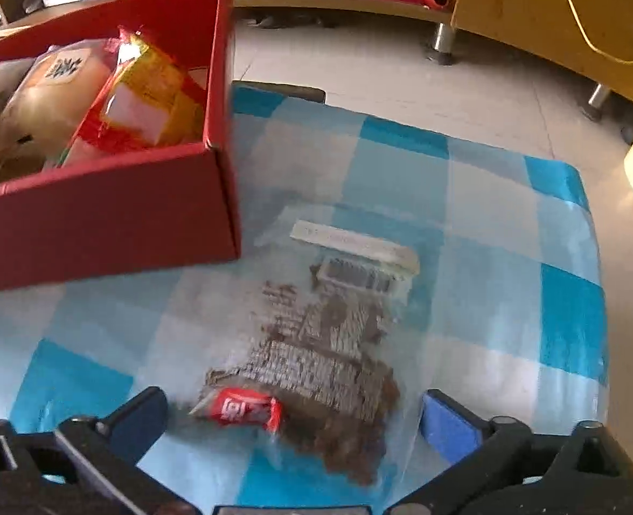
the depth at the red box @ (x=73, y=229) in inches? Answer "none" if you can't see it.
The red box @ (x=73, y=229) has a depth from the camera of 5.4 in.
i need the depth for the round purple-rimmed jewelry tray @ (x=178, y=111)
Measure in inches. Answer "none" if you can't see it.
none
